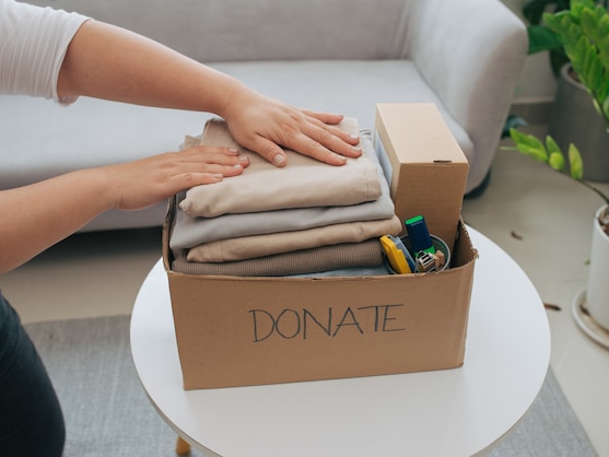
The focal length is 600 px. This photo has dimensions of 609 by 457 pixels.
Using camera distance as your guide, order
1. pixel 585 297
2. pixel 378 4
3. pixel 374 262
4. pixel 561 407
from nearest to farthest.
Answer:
pixel 374 262 < pixel 561 407 < pixel 585 297 < pixel 378 4

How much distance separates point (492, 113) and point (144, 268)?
3.33ft

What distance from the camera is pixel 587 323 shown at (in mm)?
1493

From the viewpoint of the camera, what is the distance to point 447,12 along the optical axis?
1.67 m

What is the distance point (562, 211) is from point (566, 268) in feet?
0.95

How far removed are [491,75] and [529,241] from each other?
0.54 metres

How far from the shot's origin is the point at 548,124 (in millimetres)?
2368

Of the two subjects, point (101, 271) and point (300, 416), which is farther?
point (101, 271)

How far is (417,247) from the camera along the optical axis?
75cm

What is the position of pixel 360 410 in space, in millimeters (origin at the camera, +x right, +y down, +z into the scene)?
(70, 229, 756)

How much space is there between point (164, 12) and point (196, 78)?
1020 millimetres

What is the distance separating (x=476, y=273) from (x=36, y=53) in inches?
29.3

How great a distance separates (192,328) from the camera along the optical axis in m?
0.69

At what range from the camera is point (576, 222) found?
1.84m

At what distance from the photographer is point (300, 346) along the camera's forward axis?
0.73 m

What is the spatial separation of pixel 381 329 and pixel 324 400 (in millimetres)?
125

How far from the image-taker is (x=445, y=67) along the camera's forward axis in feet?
5.36

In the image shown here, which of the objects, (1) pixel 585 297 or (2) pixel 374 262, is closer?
(2) pixel 374 262

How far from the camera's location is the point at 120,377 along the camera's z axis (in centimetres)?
137

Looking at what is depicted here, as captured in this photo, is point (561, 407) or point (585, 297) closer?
point (561, 407)

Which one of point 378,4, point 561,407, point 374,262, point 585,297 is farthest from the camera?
point 378,4

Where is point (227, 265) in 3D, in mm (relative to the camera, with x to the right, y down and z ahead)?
(-88, 42, 692)

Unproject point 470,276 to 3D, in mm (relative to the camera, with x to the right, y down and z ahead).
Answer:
(190, 54, 685)
